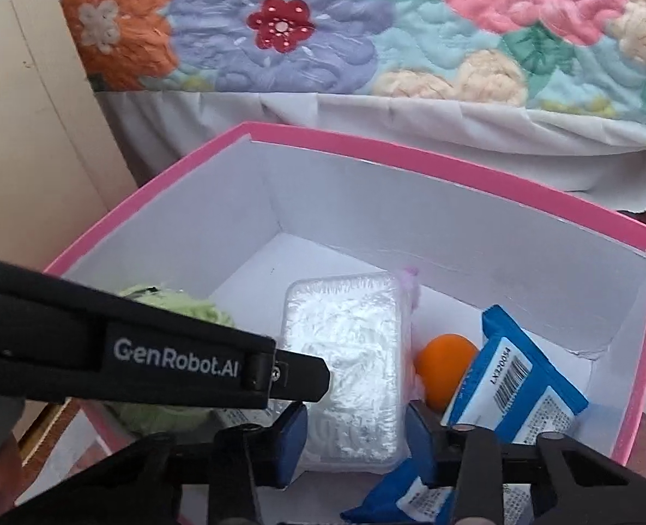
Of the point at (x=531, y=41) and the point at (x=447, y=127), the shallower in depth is the point at (x=531, y=41).
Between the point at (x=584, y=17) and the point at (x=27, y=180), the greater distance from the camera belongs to the point at (x=27, y=180).
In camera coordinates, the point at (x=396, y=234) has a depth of 10.5 in.
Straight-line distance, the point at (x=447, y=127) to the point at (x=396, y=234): 3.4 in.
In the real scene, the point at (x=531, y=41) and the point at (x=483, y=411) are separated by 9.1 in, point to point.
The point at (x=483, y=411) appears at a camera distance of 6.1 in.
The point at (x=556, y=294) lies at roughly 7.9 in from the camera.
